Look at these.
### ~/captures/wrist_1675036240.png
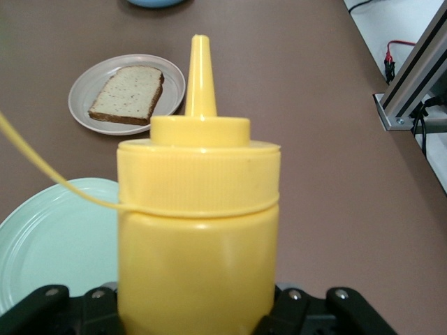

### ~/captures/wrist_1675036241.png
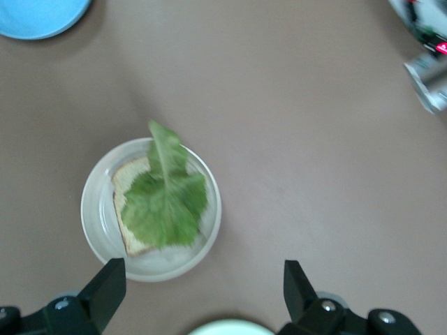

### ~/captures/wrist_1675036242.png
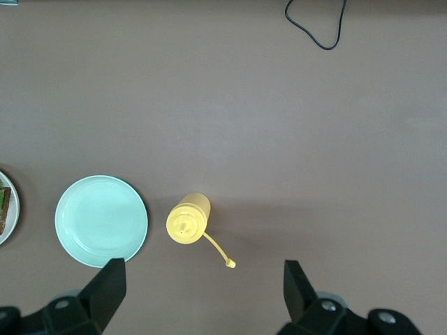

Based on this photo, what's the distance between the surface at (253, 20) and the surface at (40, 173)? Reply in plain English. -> Roughly 57.4 centimeters.
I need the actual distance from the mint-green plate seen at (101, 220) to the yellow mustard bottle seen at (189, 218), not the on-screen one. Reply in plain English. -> Approximately 27.2 centimeters.
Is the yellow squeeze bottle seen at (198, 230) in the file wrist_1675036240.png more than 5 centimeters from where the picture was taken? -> yes
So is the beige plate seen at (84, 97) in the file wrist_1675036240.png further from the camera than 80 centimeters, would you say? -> no
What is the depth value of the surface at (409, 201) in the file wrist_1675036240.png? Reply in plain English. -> Somewhere near 37.7 centimeters.
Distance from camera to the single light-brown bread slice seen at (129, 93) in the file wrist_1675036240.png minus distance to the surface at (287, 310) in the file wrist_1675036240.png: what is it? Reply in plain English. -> 37.3 centimeters more distance.
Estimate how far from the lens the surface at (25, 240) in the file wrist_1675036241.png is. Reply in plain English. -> 40.4 centimeters, roughly.
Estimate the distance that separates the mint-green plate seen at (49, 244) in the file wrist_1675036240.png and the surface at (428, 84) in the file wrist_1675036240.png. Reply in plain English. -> That's roughly 56.3 centimeters.
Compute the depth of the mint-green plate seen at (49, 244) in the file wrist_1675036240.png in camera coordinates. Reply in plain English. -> Roughly 33.5 centimeters.
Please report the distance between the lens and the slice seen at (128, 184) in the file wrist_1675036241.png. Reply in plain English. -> About 39.0 centimeters from the camera.
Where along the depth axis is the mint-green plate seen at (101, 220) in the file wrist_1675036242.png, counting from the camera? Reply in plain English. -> Looks like 58.6 centimeters.
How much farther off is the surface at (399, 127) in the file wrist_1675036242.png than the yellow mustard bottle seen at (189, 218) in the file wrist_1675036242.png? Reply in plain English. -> By about 16.0 centimeters.
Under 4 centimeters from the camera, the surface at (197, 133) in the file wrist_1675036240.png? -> no
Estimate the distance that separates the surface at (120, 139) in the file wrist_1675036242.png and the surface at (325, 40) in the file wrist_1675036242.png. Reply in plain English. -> approx 49.5 centimeters
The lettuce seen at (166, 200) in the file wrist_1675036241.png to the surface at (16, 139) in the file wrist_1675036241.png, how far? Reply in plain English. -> Roughly 26.1 centimeters in a straight line.
